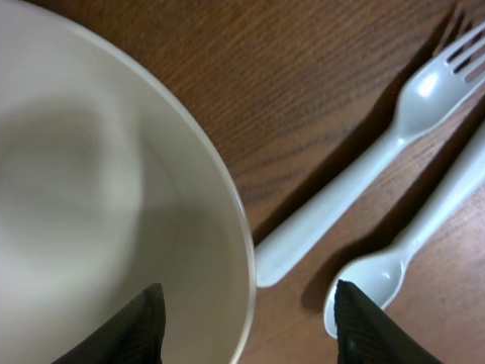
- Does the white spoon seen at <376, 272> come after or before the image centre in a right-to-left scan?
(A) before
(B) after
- A
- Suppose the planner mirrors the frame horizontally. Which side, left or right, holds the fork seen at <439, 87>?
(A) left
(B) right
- A
